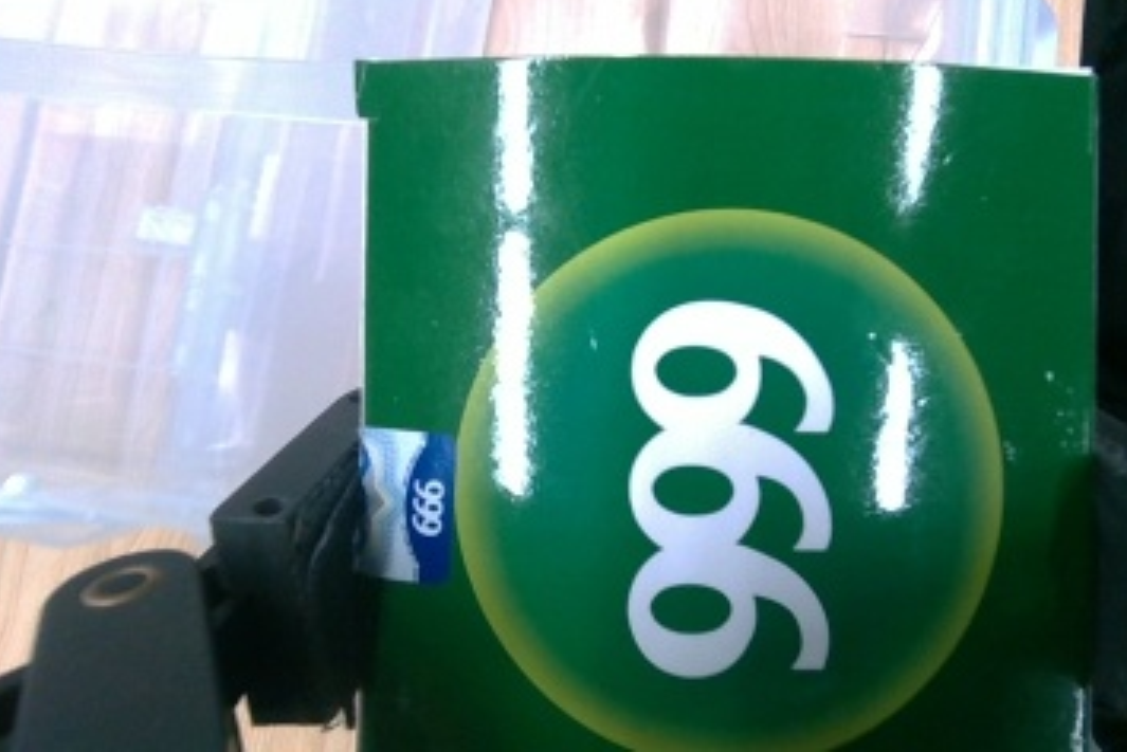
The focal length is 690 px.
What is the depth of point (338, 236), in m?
0.29
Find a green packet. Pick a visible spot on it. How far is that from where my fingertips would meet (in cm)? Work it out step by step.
Where the fingertips would meet: pixel (684, 417), depth ≈ 11.4 cm
Green packet: pixel (731, 268), depth ≈ 7.0 cm
Ahead = object depth − fingertip depth = 7.0 − 11.4 = -4.4 cm
Right of the fingertips ≈ 0.1 cm
Down from the fingertips ≈ -1.8 cm
Total distance = √(ahead² + right² + down²) = √((-4.4)² + 0.1² + (-1.8)²) = 4.8 cm
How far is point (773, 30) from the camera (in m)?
0.27
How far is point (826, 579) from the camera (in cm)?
7.0
